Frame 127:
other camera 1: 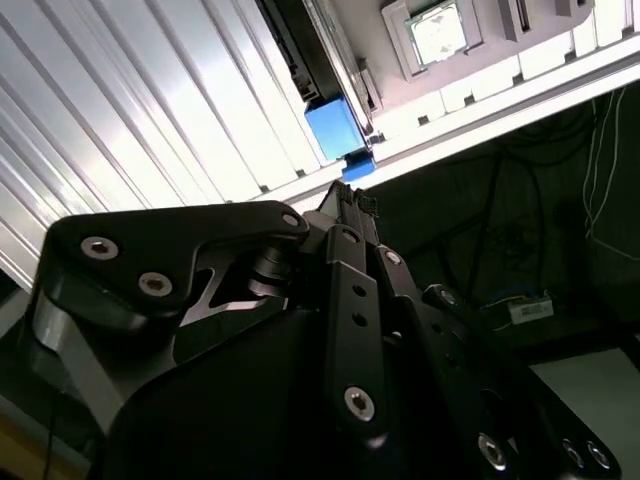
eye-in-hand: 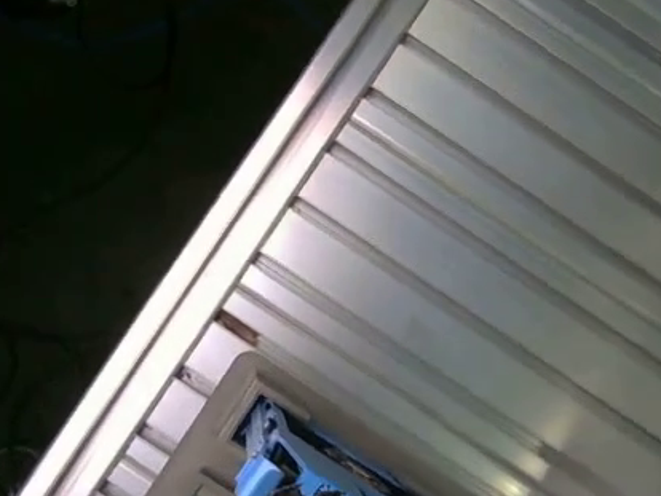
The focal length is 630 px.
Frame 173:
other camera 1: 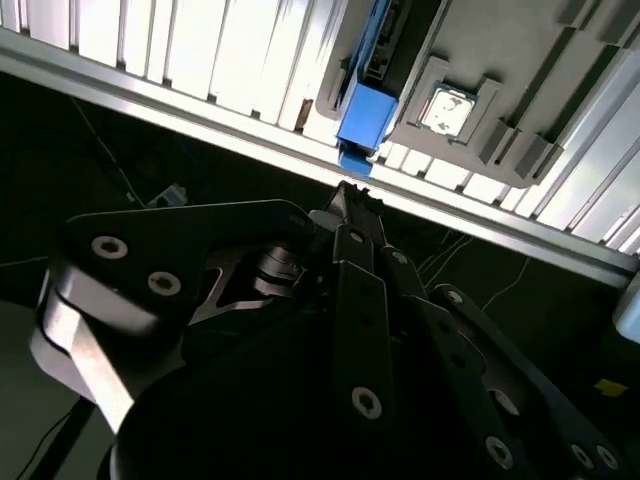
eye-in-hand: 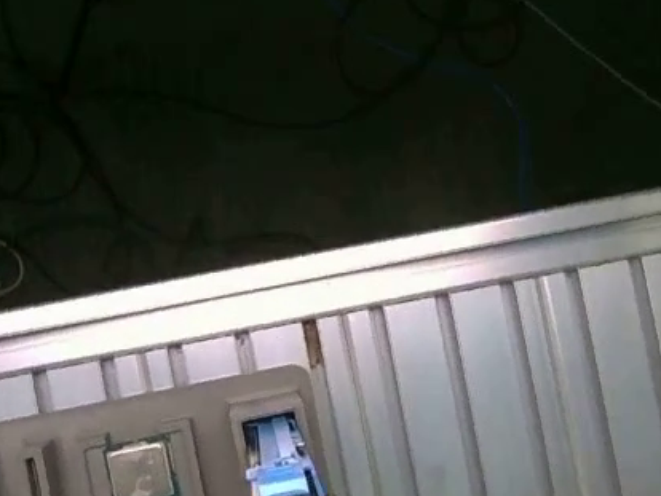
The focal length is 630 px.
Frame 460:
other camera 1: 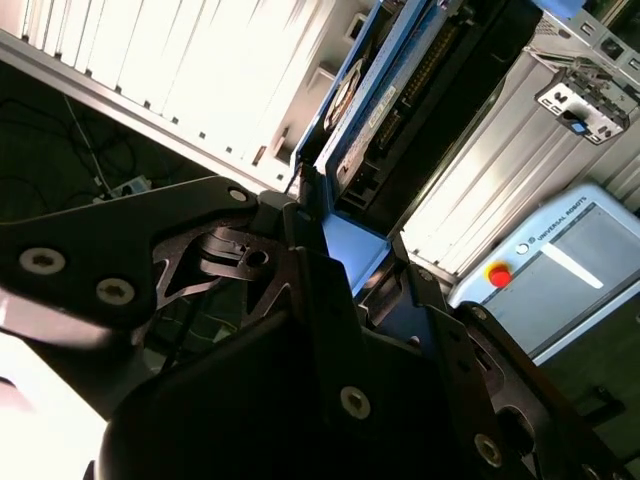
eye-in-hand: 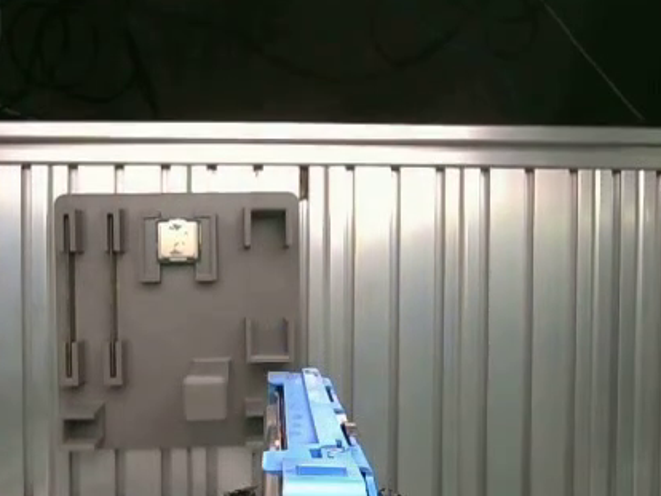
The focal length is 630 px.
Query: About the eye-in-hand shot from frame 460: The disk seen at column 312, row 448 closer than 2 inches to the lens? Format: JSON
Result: {"estimate": false}
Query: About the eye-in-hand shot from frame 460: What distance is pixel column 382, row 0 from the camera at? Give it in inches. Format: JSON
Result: {"estimate_in": 56.1}
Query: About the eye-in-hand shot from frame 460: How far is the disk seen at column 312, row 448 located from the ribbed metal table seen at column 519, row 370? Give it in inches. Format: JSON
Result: {"estimate_in": 18.0}
